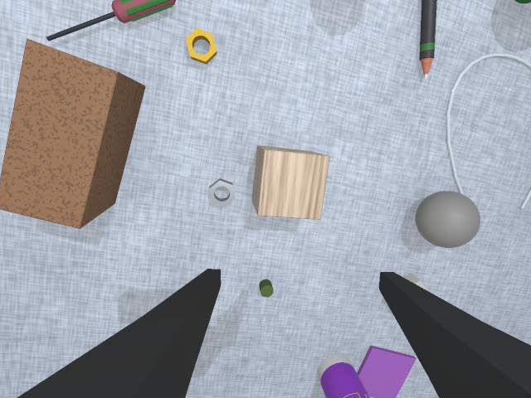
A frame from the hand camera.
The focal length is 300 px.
1. to point at the marker @ (x=427, y=34) how must the gripper move in left right and up down
15.0 cm to the right / 16.8 cm up
2. Where do I need to move, side to side and up and down, to be pointing at the cap @ (x=265, y=288)?
2.3 cm to the left / 11.3 cm down
3. gripper-frame offset to the screwdriver @ (x=123, y=13)?
14.5 cm to the left / 16.6 cm up / 17.9 cm forward
4. left/right + up/down from the tool axis to the nut @ (x=197, y=36)
8.4 cm to the left / 15.3 cm up
5. If the end effector should aim straight at the box @ (x=66, y=138), what in-plane move is needed?
16.4 cm to the left / 5.7 cm up
6. Q: Based on the wrist camera image, which vertical direction must the end effector shift to point directly at the block @ (x=289, y=182)?
up
7. State the lateral offset of the nut @ (x=218, y=200) with respect to the gripper tips.
7.2 cm to the left
8. How far should I advance the hand so its fingertips are level with the block @ (x=289, y=182)?
about 16.8 cm
